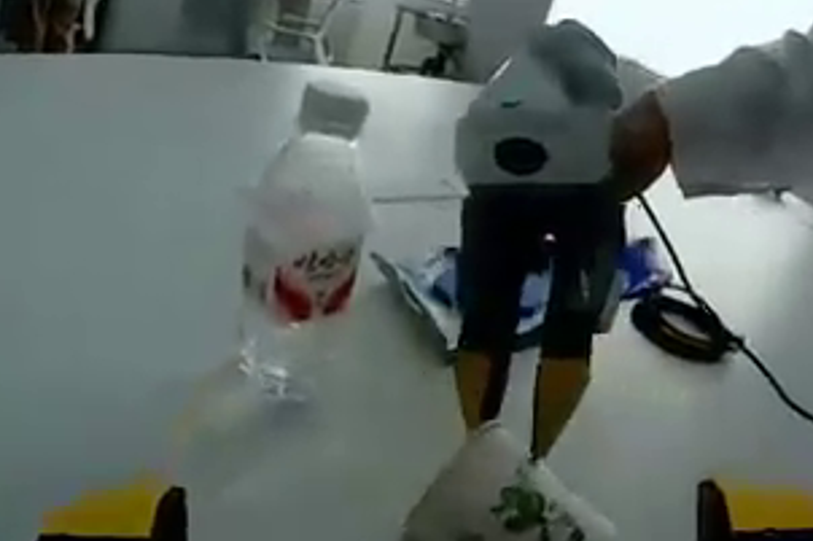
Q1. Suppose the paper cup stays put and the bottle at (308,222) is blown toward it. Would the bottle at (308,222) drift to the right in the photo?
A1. Yes

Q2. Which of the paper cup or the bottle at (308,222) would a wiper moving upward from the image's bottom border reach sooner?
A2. The paper cup

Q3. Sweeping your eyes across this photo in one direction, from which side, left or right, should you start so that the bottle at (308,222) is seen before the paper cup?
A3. Left

